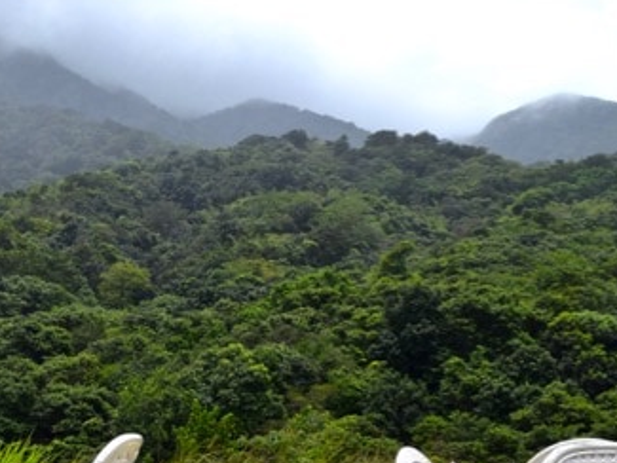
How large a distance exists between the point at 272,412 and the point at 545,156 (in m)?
53.4

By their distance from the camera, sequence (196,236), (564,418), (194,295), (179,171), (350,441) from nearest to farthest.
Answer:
(350,441) → (564,418) → (194,295) → (196,236) → (179,171)

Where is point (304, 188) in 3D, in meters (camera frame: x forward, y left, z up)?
(48.74, 0.17, 1.59)

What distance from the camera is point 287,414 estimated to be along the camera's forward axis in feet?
81.3

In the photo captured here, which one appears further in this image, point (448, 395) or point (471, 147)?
point (471, 147)

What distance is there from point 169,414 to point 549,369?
741 centimetres

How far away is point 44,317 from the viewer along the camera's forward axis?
30.8 meters

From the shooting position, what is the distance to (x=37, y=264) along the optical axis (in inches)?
1481

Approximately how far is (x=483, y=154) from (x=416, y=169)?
9.88 ft

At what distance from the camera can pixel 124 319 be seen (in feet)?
106

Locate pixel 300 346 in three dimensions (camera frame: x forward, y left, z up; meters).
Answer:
(27.62, 0.17, -2.46)

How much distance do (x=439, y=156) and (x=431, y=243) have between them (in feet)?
48.5

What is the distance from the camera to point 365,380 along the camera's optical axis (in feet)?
82.9

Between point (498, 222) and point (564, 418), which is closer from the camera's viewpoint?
point (564, 418)

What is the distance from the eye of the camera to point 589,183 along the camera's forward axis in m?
43.0

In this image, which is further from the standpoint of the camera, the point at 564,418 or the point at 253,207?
the point at 253,207

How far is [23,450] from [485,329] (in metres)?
19.9

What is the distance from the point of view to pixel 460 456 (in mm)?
21700

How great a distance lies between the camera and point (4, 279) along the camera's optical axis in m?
35.2

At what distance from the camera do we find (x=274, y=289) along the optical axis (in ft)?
110

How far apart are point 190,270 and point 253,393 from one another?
45.4ft

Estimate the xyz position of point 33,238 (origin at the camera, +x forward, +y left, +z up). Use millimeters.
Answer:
(40961, 8879, -192)

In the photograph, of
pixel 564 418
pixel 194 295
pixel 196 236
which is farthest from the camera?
pixel 196 236
